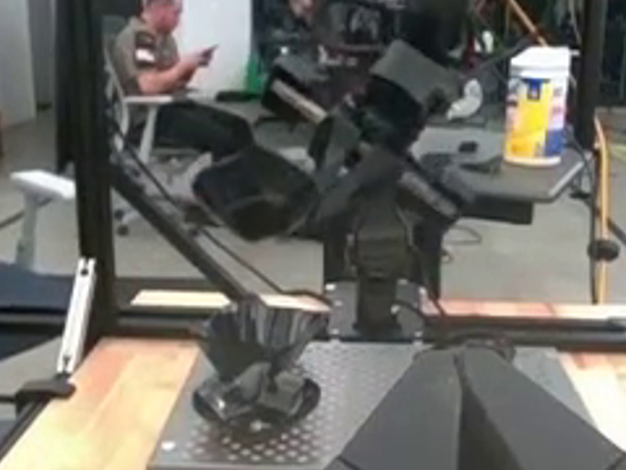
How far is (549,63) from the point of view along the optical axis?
1485mm

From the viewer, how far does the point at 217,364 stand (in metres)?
0.66

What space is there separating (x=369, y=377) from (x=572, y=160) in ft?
3.33

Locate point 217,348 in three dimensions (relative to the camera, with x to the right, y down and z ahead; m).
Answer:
(-0.073, 0.090, 0.675)

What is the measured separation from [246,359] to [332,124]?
189mm

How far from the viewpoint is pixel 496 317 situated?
43.69 inches

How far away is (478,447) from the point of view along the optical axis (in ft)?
0.28

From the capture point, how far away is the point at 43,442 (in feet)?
2.81

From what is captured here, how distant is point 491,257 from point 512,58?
2353 mm

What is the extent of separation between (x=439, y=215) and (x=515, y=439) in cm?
59.5

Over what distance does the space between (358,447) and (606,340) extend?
3.475 feet

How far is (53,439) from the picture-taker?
0.86m

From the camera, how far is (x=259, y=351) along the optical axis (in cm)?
65.8

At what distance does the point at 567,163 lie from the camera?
1.53 metres

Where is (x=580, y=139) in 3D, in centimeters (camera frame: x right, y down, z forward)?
(52.9, -18.7, 163.5)

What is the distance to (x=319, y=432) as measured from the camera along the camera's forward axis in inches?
23.60

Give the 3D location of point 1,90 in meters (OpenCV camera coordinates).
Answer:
(-2.208, -1.032, 6.230)
